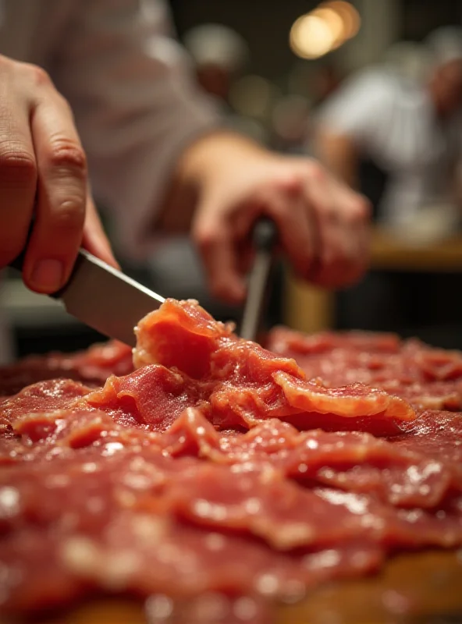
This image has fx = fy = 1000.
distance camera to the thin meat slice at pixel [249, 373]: 47.4 centimeters
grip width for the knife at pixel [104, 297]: 3.2 centimeters
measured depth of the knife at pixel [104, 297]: 52.5 centimeters
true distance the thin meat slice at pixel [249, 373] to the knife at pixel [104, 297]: 9.8 centimeters
